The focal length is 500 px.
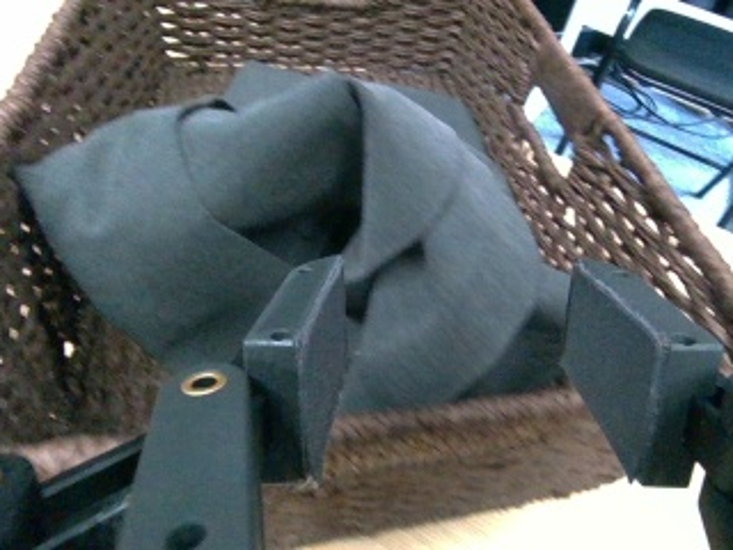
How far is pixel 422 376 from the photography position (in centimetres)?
17.3

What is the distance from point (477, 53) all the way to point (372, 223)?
0.933 feet

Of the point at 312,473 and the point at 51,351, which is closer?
the point at 312,473

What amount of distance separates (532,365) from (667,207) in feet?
0.31

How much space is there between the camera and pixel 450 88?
444mm

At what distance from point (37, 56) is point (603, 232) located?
10.38 inches

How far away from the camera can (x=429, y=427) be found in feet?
0.42

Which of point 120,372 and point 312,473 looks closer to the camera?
point 312,473

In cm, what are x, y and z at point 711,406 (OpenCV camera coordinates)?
(4.9, 1.9, 6.6)

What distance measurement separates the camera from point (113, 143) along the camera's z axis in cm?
20.1

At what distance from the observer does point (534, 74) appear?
306 mm

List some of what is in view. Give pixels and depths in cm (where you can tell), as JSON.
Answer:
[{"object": "dark grey cloth", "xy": [301, 218], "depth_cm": 20.4}, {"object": "basket wall", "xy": [461, 459]}]

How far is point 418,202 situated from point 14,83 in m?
0.16

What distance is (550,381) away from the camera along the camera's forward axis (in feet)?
0.62

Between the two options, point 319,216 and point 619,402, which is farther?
point 319,216

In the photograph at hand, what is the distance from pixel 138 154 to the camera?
0.617ft

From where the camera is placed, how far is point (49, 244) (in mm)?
192

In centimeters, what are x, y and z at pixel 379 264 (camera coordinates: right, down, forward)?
(0.5, -0.4, 17.8)
